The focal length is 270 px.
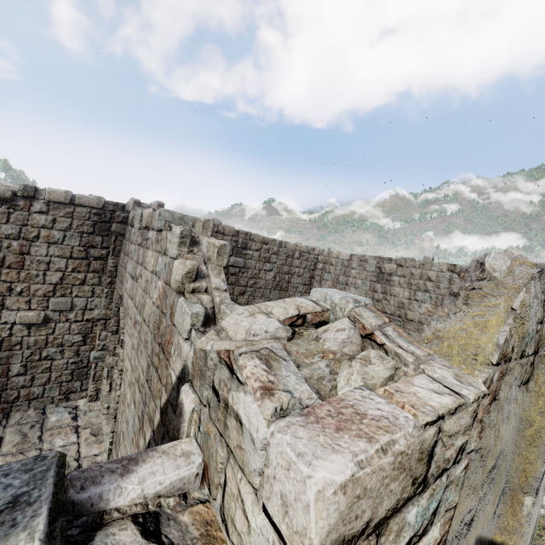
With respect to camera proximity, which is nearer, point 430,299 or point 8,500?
point 8,500

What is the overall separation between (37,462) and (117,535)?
0.49 m

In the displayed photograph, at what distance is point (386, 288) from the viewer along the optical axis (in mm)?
11523

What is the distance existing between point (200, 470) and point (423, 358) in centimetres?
148

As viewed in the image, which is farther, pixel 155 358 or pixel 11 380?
pixel 11 380

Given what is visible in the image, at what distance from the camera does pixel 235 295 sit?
12.1 metres

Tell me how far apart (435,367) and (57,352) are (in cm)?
1087

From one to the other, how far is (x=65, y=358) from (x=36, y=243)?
12.4ft

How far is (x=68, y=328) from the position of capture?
884 centimetres

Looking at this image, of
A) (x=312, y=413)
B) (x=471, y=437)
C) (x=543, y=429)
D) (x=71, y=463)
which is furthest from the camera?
(x=71, y=463)

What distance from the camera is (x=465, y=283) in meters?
3.29

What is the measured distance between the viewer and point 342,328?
1.87m

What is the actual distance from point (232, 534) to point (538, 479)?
16.4 ft

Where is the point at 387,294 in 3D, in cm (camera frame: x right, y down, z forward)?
(485, 91, 1145)

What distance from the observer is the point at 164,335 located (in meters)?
3.79

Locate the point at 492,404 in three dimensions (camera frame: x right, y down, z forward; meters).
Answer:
(2.32, 1.39, 2.87)

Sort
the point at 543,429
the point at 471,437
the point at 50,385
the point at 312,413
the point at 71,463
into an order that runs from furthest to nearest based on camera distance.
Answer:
the point at 50,385 → the point at 71,463 → the point at 543,429 → the point at 471,437 → the point at 312,413

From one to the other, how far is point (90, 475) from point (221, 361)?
83 cm

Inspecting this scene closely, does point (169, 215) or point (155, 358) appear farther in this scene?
point (169, 215)

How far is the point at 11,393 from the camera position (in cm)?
830

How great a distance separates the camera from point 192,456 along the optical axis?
1534 millimetres

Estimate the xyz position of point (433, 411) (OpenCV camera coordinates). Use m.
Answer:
(0.73, 0.63, 1.22)

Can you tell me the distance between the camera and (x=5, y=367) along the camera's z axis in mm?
8133
